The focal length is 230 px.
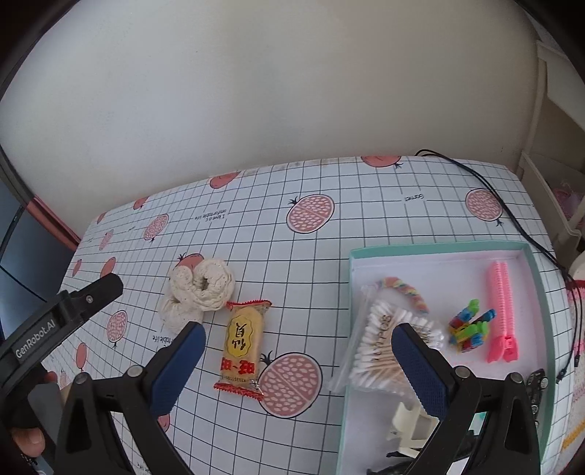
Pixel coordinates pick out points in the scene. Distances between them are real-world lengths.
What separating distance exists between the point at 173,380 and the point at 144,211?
537 millimetres

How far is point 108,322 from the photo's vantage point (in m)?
0.300

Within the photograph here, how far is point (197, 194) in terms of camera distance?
0.407m

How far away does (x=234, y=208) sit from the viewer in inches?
13.74

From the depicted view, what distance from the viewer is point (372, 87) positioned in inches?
11.19

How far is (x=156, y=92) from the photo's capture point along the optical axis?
1.008ft

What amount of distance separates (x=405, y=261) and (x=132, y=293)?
0.424m

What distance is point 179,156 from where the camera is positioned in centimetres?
46.0

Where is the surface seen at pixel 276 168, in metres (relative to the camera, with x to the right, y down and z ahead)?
(-0.036, -0.157, 0.373)

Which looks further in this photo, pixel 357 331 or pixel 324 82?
pixel 324 82

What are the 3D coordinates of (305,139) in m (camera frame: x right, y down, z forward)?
(0.016, -0.235, 0.400)

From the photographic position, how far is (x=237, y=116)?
36.9 centimetres

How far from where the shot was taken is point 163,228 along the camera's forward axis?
383 millimetres

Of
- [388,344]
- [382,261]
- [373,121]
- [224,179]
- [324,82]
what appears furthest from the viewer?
[224,179]

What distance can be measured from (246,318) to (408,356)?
16.5 cm

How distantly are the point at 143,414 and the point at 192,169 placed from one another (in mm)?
572

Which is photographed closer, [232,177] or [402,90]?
[402,90]
